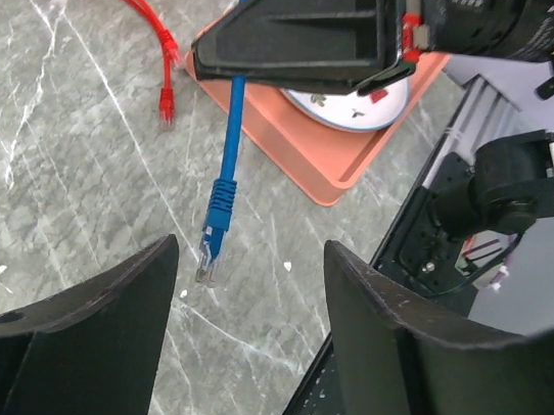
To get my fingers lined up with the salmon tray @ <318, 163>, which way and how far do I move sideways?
right 6 cm
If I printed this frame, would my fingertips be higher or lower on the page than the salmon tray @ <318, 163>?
lower
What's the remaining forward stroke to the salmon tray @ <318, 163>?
roughly 21 cm
